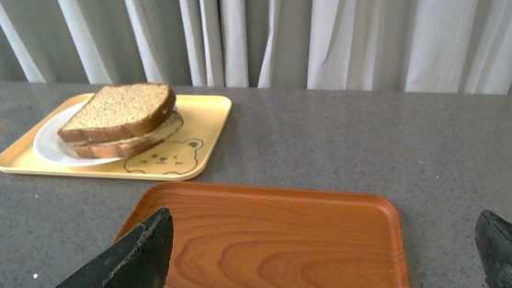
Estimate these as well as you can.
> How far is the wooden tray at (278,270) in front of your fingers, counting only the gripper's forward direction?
0.173m
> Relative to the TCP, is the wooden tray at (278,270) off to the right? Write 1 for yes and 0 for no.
0
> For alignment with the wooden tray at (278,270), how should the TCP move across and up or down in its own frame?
0.024m left, 0.227m down
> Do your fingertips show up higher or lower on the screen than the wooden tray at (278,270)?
higher
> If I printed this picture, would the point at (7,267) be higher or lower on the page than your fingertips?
lower
